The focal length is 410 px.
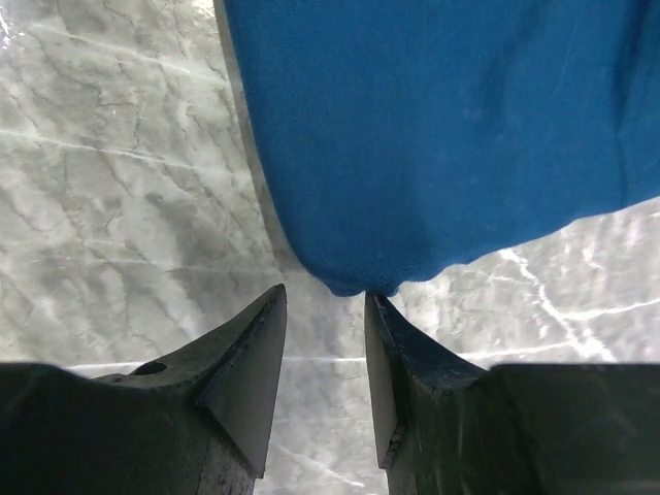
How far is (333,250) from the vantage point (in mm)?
155

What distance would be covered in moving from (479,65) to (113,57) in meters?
0.118

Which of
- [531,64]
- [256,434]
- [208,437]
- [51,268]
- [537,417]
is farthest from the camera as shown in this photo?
[531,64]

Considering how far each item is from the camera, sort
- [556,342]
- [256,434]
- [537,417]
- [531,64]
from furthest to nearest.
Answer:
[556,342] > [531,64] > [256,434] > [537,417]

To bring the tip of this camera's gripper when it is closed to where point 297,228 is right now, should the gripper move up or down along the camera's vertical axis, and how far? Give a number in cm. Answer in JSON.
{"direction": "up", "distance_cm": 2.5}

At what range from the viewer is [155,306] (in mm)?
143

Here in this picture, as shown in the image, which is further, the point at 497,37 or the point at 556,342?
the point at 556,342

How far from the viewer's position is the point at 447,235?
0.166m

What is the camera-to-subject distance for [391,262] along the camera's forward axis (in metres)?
0.164

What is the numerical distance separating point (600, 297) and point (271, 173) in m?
0.217

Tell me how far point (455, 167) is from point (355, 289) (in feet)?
0.205

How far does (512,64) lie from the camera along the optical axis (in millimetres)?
146

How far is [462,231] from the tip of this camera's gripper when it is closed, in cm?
6.4

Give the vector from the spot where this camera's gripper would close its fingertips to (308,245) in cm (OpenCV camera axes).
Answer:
(-0.6, -1.8, 0.3)

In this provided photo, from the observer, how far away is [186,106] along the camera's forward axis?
0.124 metres

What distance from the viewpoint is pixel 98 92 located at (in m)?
0.114

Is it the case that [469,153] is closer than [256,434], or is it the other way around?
[256,434]

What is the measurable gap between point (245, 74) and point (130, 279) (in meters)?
0.078

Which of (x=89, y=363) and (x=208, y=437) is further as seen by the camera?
(x=89, y=363)

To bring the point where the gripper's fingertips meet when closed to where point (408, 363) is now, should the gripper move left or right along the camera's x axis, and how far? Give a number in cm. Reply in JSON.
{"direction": "right", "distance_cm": 1.9}

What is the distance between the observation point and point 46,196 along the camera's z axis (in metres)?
0.119

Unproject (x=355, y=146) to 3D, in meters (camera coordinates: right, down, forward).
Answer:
(0.006, -0.034, 0.141)

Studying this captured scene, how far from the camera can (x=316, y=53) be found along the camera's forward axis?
12.4 cm

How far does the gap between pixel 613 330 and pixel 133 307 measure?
0.280 m

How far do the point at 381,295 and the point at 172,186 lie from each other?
0.251 ft

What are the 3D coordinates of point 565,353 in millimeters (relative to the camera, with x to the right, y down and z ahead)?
(141, 67, 250)

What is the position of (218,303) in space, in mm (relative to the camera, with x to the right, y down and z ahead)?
(-45, 22, 151)
